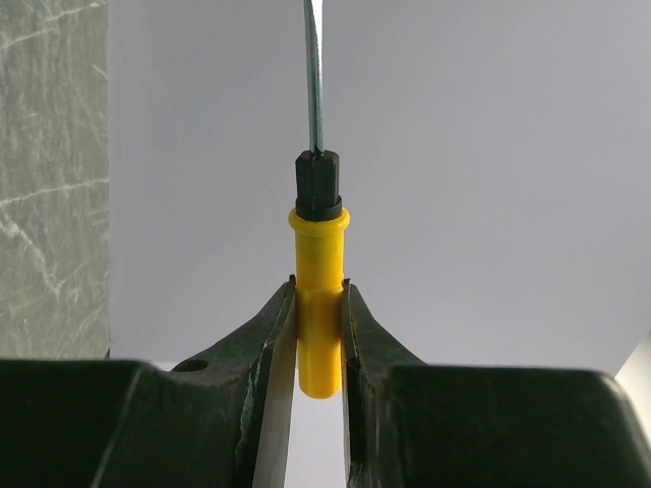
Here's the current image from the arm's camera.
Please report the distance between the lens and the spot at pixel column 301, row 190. about 11.8 cm
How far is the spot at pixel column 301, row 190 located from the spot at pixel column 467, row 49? about 60.3 cm
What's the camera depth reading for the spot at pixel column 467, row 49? about 60.8 cm
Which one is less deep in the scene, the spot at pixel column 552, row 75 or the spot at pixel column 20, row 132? the spot at pixel column 20, row 132
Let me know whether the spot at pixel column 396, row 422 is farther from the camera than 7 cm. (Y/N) N
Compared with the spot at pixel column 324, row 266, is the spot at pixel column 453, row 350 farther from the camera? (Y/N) Y
